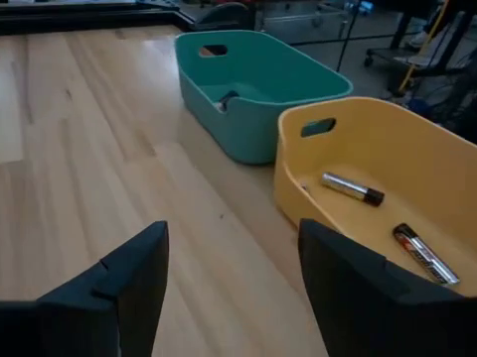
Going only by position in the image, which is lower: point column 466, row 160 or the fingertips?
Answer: The fingertips
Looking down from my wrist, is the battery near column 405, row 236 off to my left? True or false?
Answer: False
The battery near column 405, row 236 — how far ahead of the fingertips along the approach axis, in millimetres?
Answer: 78 mm
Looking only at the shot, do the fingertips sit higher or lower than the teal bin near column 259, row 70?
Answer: Lower
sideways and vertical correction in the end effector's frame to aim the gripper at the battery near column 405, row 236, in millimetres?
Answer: 117 mm to the right, 47 mm down
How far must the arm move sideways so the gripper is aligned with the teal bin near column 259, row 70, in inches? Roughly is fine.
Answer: 2 in to the right
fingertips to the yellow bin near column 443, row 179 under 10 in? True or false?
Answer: True
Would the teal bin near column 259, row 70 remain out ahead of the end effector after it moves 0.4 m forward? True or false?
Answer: False
